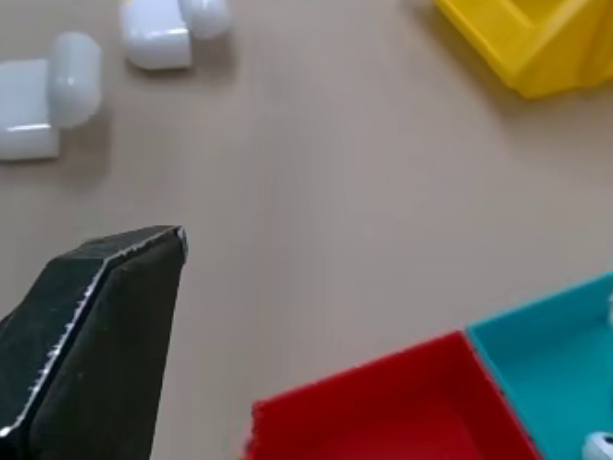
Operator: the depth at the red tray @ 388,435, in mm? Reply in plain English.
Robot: From the viewpoint of this photo, the red tray @ 388,435 is 236 millimetres away.
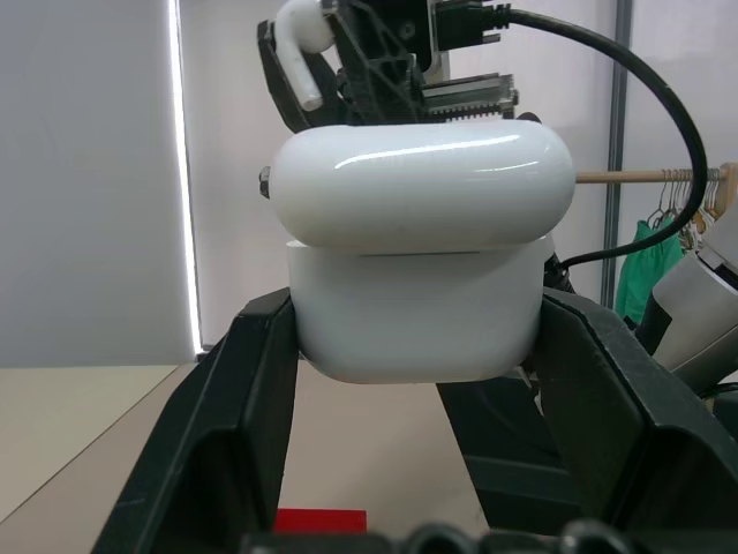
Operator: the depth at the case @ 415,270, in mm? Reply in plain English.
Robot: From the viewpoint of this photo, the case @ 415,270 is 84 millimetres away.
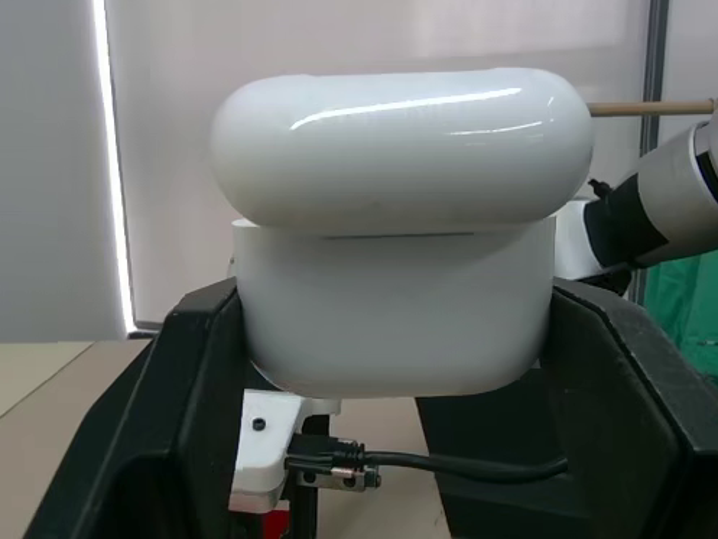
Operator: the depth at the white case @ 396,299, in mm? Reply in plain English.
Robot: From the viewpoint of this photo, the white case @ 396,299 is 87 millimetres away.
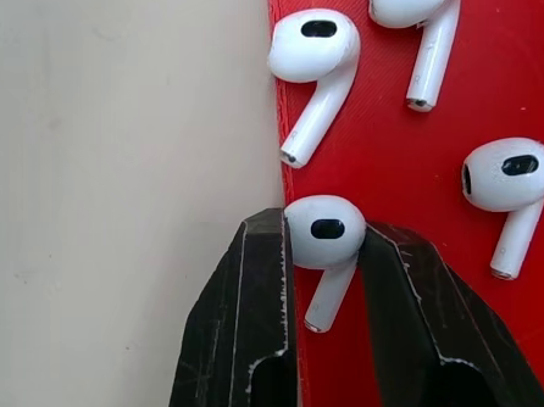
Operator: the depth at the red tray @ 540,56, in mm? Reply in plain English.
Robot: From the viewpoint of this photo, the red tray @ 540,56 is 104 millimetres away.
